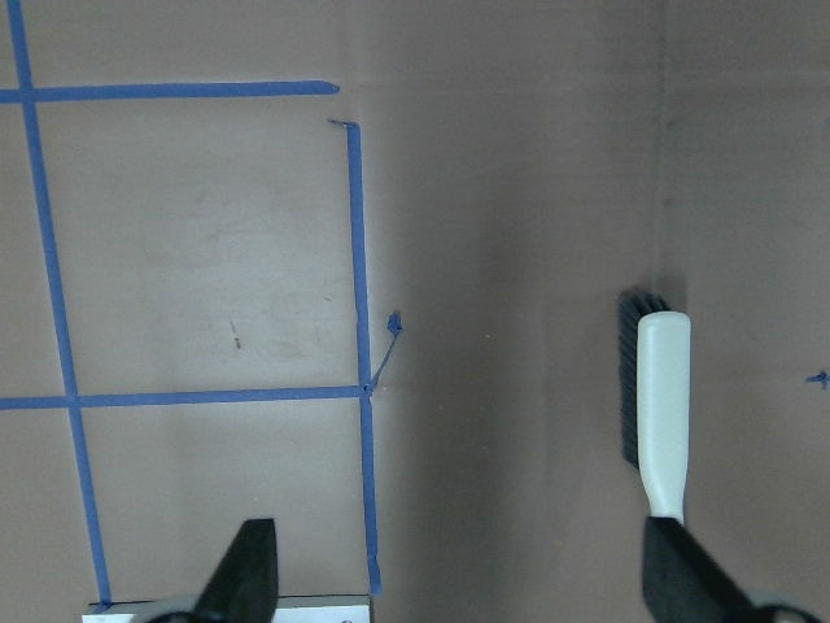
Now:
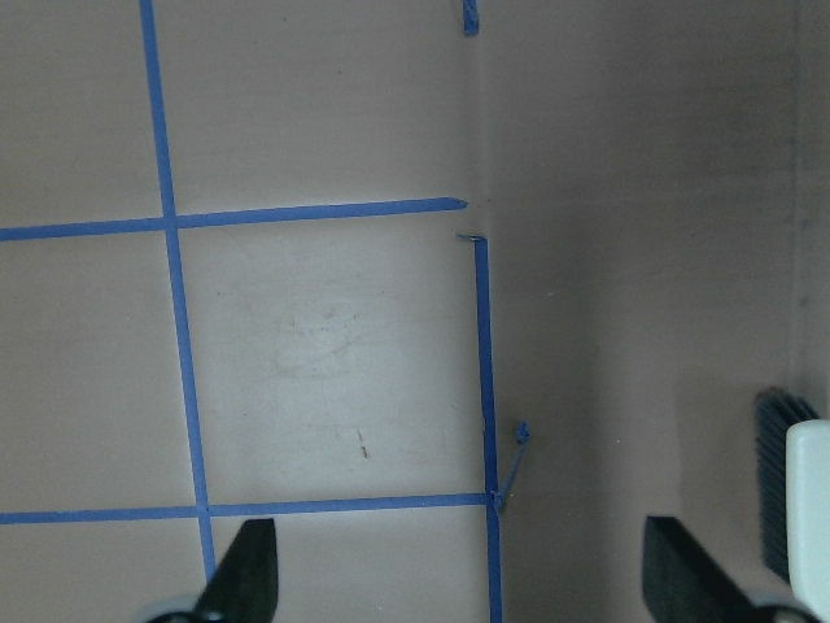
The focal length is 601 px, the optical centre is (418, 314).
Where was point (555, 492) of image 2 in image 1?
[427, 385]
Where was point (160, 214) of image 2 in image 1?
[15, 86]
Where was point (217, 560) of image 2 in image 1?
[88, 451]
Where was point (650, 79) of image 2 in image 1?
out of view
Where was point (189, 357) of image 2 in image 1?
[52, 241]
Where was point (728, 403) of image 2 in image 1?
[593, 300]
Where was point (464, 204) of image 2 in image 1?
[336, 88]
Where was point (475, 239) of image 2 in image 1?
[347, 126]
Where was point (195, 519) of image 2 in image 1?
[64, 410]
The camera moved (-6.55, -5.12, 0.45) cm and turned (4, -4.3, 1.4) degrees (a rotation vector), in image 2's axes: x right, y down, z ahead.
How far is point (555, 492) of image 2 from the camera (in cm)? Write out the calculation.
In image 1: (427, 385)
Lens distortion: small
Corrected for the turn = (427, 385) rotated by (-4, 4.3, -1.4) degrees = (475, 428)
Parallax in x = 475 − 555 = -80 px
Pixels from centre = 475 − 418 = 57 px
Depth = (focal length × move right − pixels from centre × move ahead) / parallax = (601 × (-6.55) − 57 × 0.45) / (-80) = (-3936.55 − 25.65) / (-80) = -3962.2 / (-80) = 49.5 cm
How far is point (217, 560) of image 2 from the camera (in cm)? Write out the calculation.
In image 1: (88, 451)
Lens distortion: small
Corrected for the turn = (88, 451) rotated by (-4, 4.3, -1.4) degrees = (143, 497)
Parallax in x = 143 − 217 = -74 px
Pixels from centre = 143 − 418 = -275 px
Depth = (focal length × move right − pixels from centre × move ahead) / parallax = (601 × (-6.55) − (-275) × 0.45) / (-74) = (-3936.55 − (-123.75)) / (-74) = -3812.8 / (-74) = 51.5 cm
